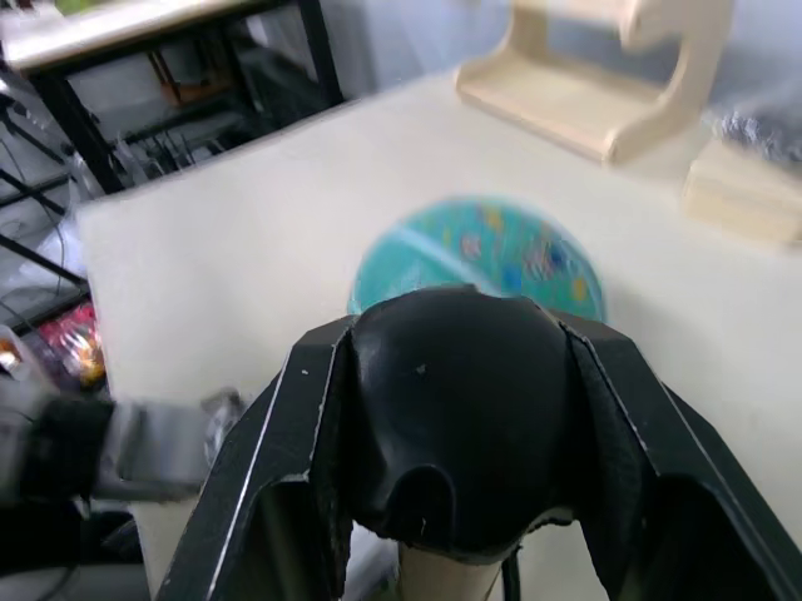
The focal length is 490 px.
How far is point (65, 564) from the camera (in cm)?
43.7
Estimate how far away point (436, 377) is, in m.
0.067
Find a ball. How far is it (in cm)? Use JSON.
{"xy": [476, 258], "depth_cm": 29.1}
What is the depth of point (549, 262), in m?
0.297
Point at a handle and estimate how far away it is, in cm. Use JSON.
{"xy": [441, 579], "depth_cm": 6.7}
